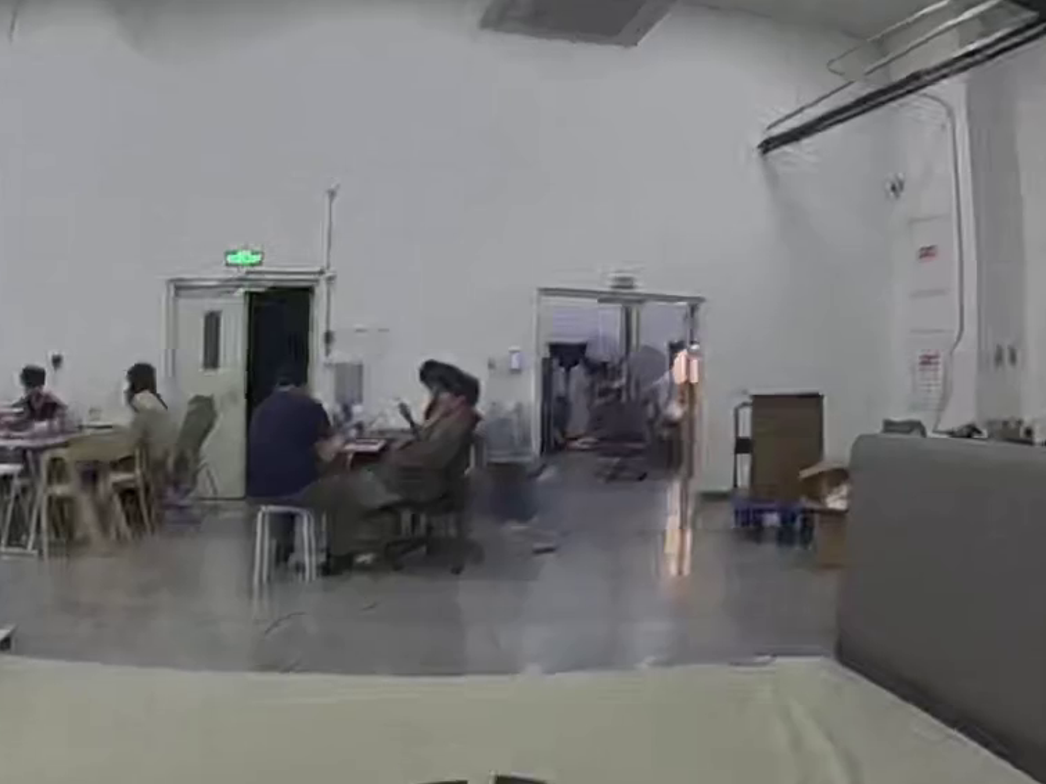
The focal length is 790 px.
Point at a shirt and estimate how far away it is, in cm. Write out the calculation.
Position in the image: (287, 434)
Endpoints: (289, 388), (289, 500)
Span in pixels = 500 - 388 = 112 px
Actual span: about 60.1 cm
Depth = focal length * actual span / span in pixels = 790 * 60.1 / 112 = 423.9 cm
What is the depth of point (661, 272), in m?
7.524
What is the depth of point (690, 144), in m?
7.464
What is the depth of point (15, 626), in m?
3.174
